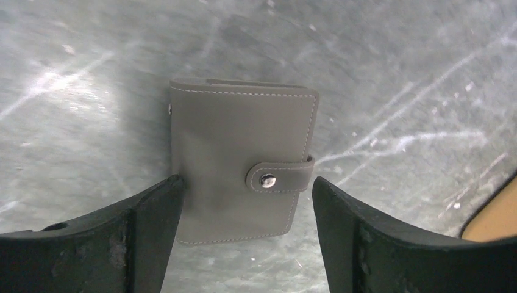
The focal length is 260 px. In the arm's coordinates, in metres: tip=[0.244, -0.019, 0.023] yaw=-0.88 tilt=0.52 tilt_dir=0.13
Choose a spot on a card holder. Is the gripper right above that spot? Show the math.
Card holder: at (238, 159)
Spot straight below the gripper: (242, 170)
Error right in the image: about -0.004 m
Error up in the image: about 0.008 m
Image right, in the arm's axes = (cos(yaw), sin(yaw)) = (cos(-0.88), sin(-0.88)) = (0.637, -0.771)
Image up, in the arm's axes = (-sin(yaw), cos(yaw)) = (0.771, 0.637)
Move = error right * image right + error up * image up = -0.004 * (0.637, -0.771) + 0.008 * (0.771, 0.637) = (0.004, 0.008) m
Target = tip + move = (0.244, -0.019) + (0.004, 0.008) = (0.248, -0.011) m
Length of the move = sqrt(0.004^2 + 0.008^2) = 0.009 m
Lined up (within 0.02 m)? 0.009 < 0.02, so yes
